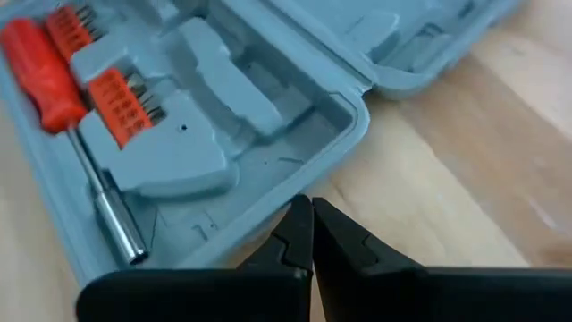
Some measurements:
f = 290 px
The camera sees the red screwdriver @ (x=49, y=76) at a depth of 156 millimeters.
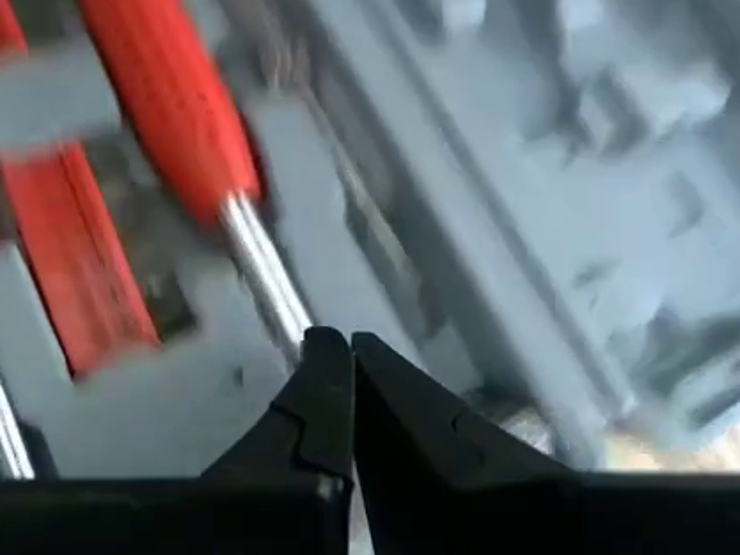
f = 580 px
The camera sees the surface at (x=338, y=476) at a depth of 58 millimeters.
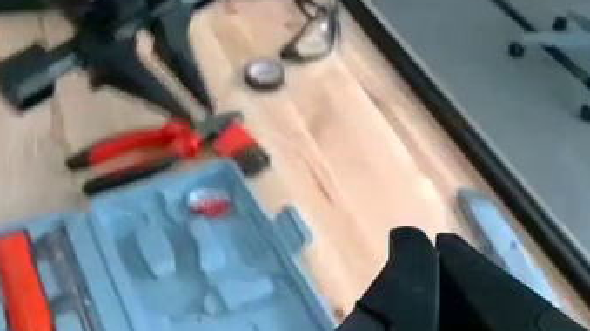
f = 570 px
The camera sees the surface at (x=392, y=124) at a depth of 606 millimeters.
